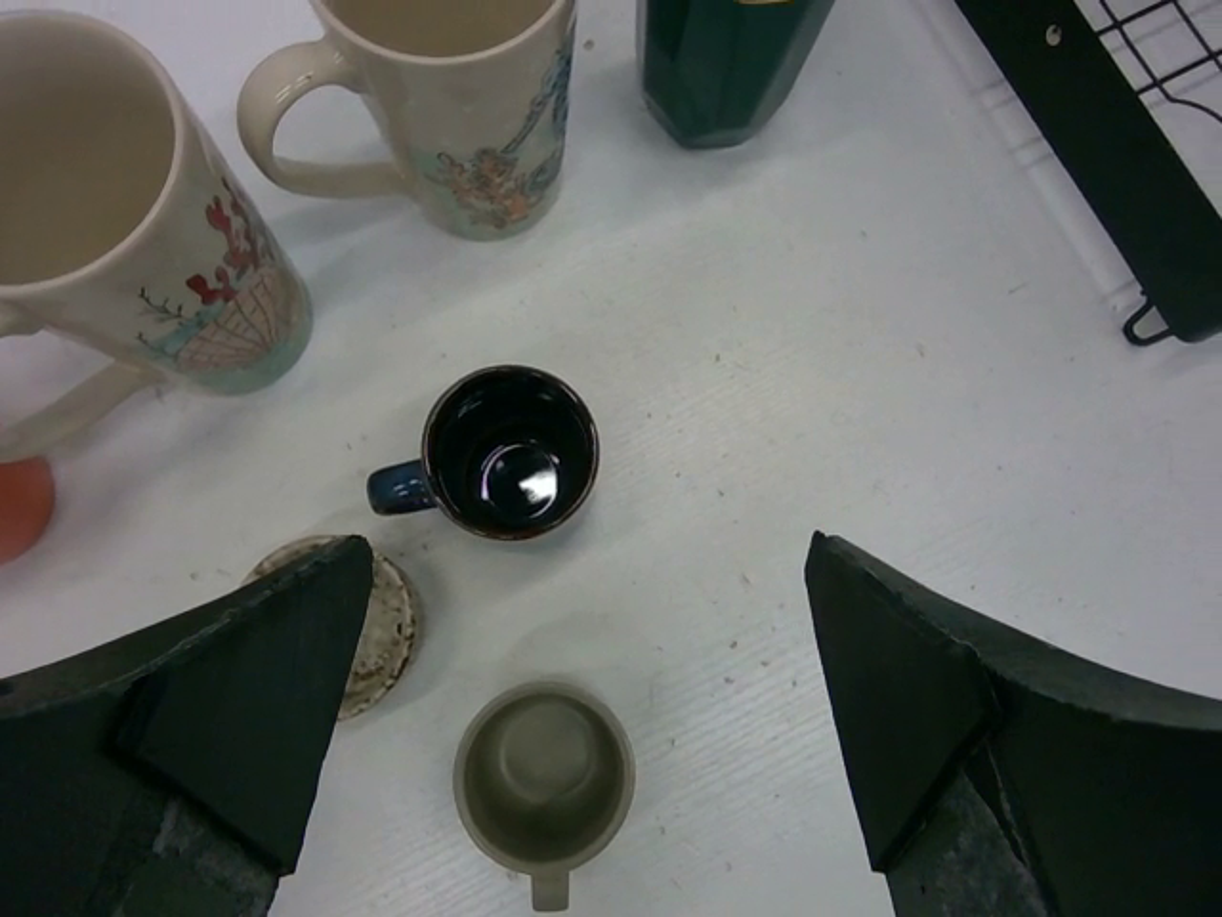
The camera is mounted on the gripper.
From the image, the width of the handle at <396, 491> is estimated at 22 millimetres.
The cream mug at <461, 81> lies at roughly 237 millimetres from the camera.
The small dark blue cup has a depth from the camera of 334 millimetres.
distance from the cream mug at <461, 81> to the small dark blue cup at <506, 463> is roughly 156 millimetres
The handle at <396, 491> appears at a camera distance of 269 millimetres.
